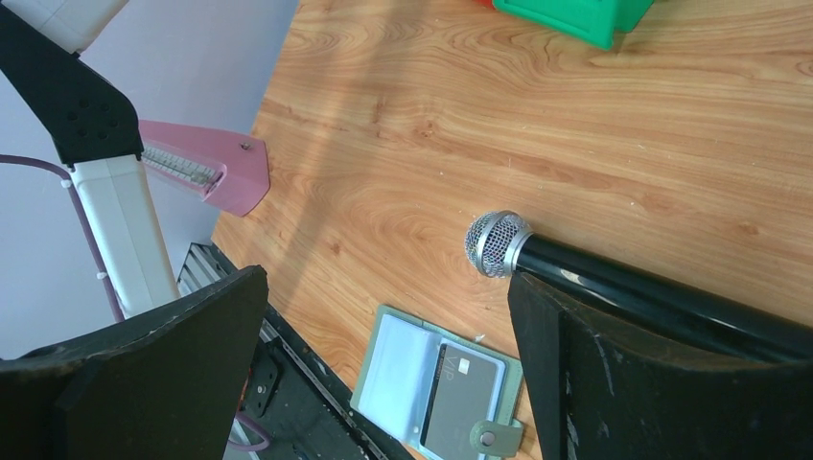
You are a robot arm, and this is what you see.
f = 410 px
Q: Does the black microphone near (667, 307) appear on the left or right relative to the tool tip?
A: I'd say right.
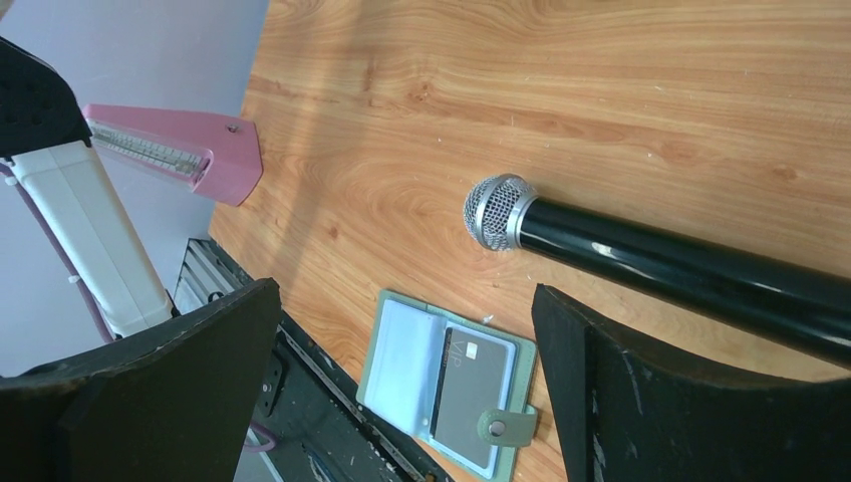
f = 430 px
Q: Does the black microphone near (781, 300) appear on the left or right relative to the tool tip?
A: I'd say right.
